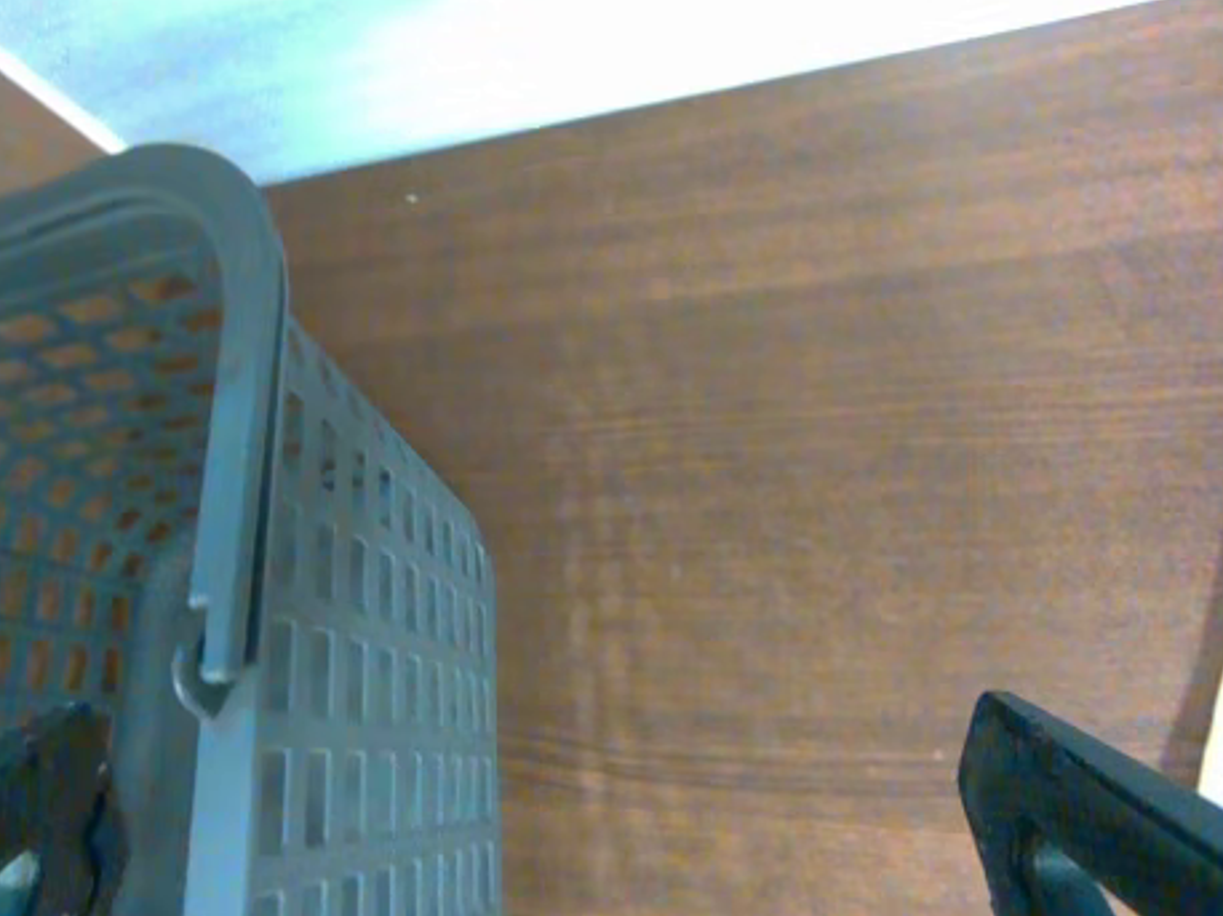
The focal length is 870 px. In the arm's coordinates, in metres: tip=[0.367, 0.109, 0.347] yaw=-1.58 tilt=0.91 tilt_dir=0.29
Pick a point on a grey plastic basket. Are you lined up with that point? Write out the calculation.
Grey plastic basket: at (54, 492)
Spot straight below the gripper: (811, 789)
Error right in the image ≈ -0.353 m
Error up in the image ≈ 0.141 m
Image right, in the arm's axes = (cos(yaw), sin(yaw)) = (cos(-1.58), sin(-1.58)) = (-0.009, -1.000)
Image up, in the arm's axes = (-sin(yaw), cos(yaw)) = (1.000, -0.009)
Move = error right * image right + error up * image up = -0.353 * (-0.009, -1.000) + 0.141 * (1.000, -0.009) = (0.144, 0.352) m
Goal = tip + move = (0.367, 0.109) + (0.144, 0.352) = (0.511, 0.461) m
Distance to move = sqrt(0.144^2 + 0.352^2) = 0.380 m
Lined up (within 0.02 m)? 0.380 >= 0.02, so no
